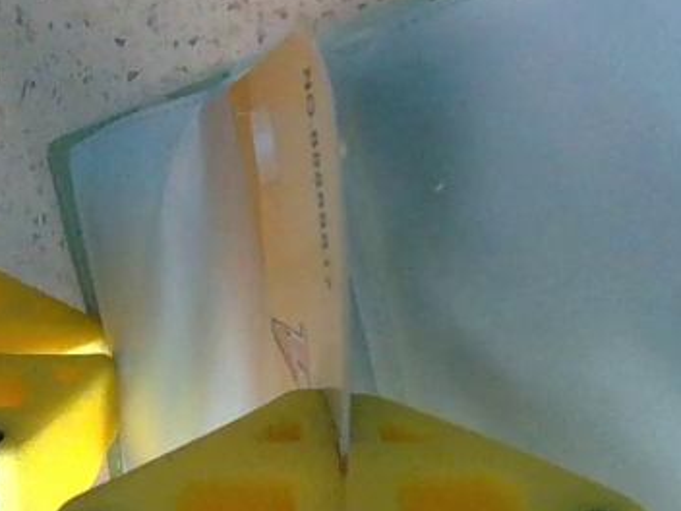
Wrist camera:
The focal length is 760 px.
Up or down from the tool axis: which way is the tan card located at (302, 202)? Up
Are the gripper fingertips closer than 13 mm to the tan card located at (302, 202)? No
